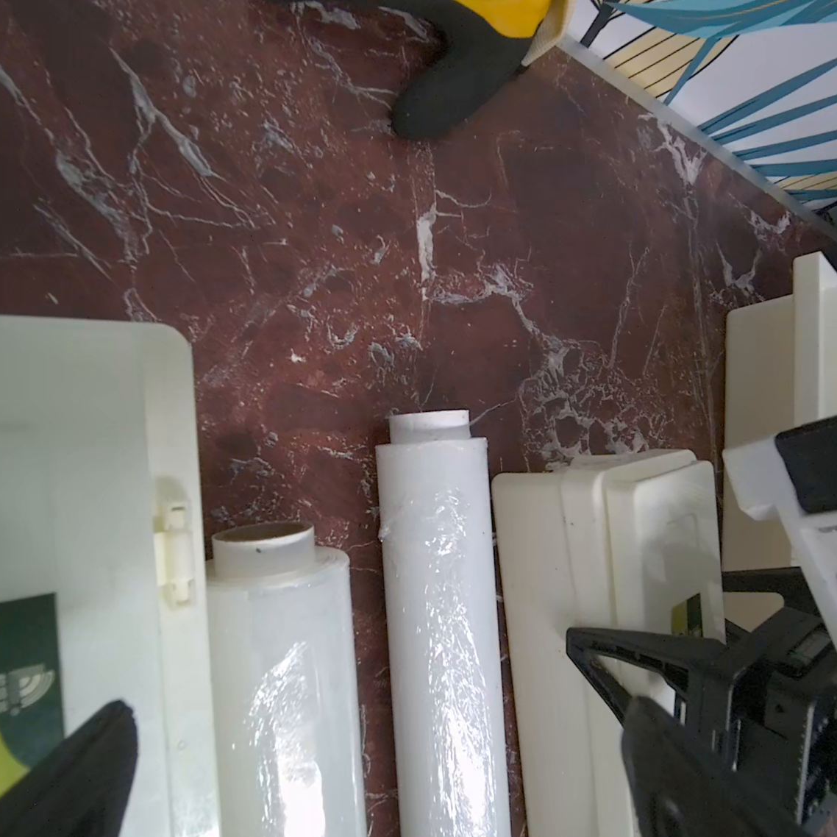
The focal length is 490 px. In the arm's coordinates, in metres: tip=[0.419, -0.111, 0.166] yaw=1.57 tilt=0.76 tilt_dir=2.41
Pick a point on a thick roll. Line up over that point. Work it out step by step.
Thick roll: at (285, 687)
Spot straight below the gripper: (244, 616)
Gap right in the image ~ 0.014 m
Gap up in the image ~ -0.024 m
Image right, in the arm's axes = (cos(yaw), sin(yaw)) = (cos(1.57), sin(1.57)) = (0.001, 1.000)
Image up, in the arm's axes = (-sin(yaw), cos(yaw)) = (-1.000, 0.001)
Move = gap right * image right + gap up * image up = 0.014 * (0.001, 1.000) + (-0.024) * (-1.000, 0.001) = (0.024, 0.014) m
Target = tip + move = (0.419, -0.111) + (0.024, 0.014) = (0.443, -0.097) m
Distance to move = sqrt(0.024**2 + 0.014**2) = 0.028 m
Lined up before moving (within 0.02 m)? 0.028 >= 0.02, so no
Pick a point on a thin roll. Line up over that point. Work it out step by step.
Thin roll: at (446, 612)
Spot straight below the gripper: (244, 616)
Gap right in the image ~ 0.092 m
Gap up in the image ~ -0.013 m
Image right, in the arm's axes = (cos(yaw), sin(yaw)) = (cos(1.57), sin(1.57)) = (0.001, 1.000)
Image up, in the arm's axes = (-sin(yaw), cos(yaw)) = (-1.000, 0.001)
Move = gap right * image right + gap up * image up = 0.092 * (0.001, 1.000) + (-0.013) * (-1.000, 0.001) = (0.013, 0.092) m
Target = tip + move = (0.419, -0.111) + (0.013, 0.092) = (0.432, -0.019) m
Distance to move = sqrt(0.013**2 + 0.092**2) = 0.093 m
Lined up before moving (within 0.02 m)? 0.093 >= 0.02, so no
